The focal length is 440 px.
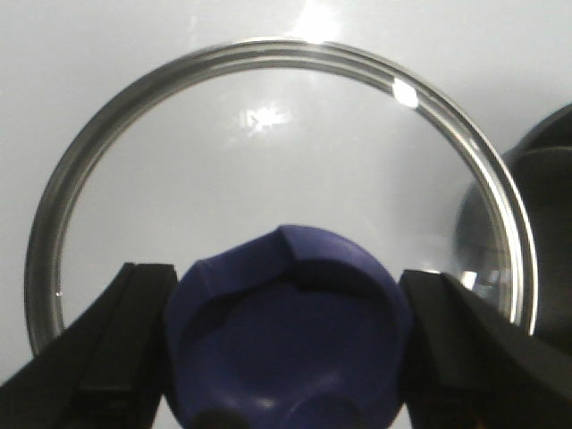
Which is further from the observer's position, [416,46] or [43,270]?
[416,46]

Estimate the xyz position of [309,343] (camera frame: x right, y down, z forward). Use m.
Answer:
(0.005, 0.031, 0.091)

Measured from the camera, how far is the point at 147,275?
0.321 feet

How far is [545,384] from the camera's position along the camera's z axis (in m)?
0.065

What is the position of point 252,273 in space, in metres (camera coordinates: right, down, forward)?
(-0.007, 0.016, 0.090)

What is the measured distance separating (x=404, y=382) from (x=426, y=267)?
23.6cm

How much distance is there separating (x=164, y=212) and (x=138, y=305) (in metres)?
0.253

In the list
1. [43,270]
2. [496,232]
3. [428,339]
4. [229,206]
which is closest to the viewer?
[428,339]

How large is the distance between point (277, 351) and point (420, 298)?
0.107 feet

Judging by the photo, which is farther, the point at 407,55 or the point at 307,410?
the point at 407,55

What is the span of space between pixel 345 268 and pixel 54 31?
37.2 cm

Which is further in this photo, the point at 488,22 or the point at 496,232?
the point at 488,22

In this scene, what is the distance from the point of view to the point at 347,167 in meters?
0.329

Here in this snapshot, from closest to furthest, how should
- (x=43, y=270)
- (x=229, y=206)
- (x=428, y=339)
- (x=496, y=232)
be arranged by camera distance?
(x=428, y=339)
(x=43, y=270)
(x=496, y=232)
(x=229, y=206)

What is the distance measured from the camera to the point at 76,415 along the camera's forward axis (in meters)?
0.071

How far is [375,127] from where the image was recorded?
0.331 meters

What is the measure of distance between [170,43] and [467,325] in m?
0.331

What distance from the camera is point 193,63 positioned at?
15.6cm

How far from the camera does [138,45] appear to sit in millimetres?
355

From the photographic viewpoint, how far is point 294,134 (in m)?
0.336

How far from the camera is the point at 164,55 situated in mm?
352

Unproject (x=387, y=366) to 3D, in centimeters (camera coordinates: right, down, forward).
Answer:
(2.0, 3.5, 8.9)

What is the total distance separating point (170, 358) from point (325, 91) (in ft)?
0.918
